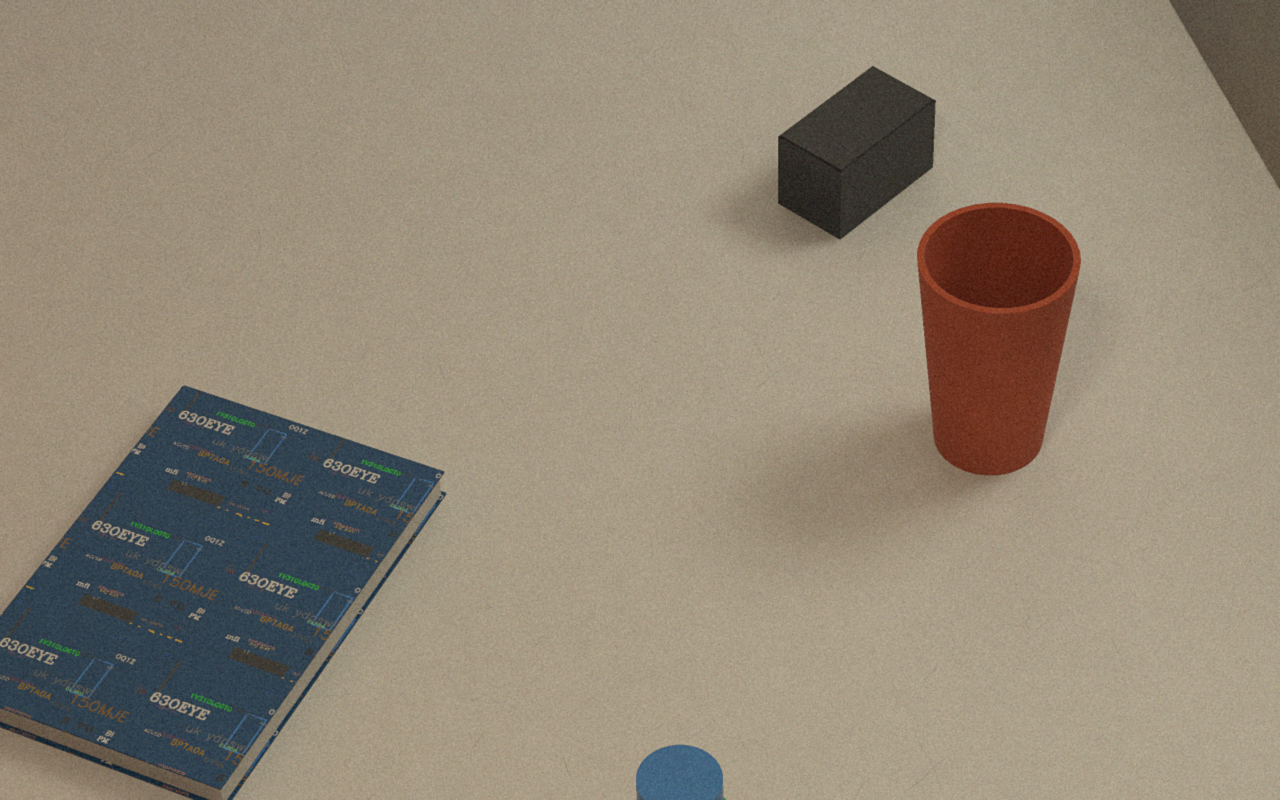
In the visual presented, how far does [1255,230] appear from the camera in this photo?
1.58 m

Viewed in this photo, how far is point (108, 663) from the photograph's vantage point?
1.40 m

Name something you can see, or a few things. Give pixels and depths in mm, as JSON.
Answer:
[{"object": "cup", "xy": [994, 347], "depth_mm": 1419}]

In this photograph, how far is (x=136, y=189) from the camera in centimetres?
162.2

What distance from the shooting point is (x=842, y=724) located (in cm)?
138.9

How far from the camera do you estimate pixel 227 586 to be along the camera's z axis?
143.0 cm

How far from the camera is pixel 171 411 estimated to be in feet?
4.93

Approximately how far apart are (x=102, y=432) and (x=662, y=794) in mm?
391

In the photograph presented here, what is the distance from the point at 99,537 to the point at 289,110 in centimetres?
28.6

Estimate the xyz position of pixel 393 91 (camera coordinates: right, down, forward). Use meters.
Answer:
(-0.114, -0.143, 1.666)

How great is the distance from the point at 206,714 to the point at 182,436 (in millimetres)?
153

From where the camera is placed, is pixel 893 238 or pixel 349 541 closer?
pixel 349 541

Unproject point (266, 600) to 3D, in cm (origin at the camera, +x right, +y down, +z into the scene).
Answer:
(-14.8, 8.0, 142.5)

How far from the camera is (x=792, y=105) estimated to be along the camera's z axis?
165.1 centimetres

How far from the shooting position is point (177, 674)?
4.588ft

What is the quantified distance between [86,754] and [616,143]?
40.9 centimetres

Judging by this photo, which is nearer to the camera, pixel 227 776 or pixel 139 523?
pixel 227 776
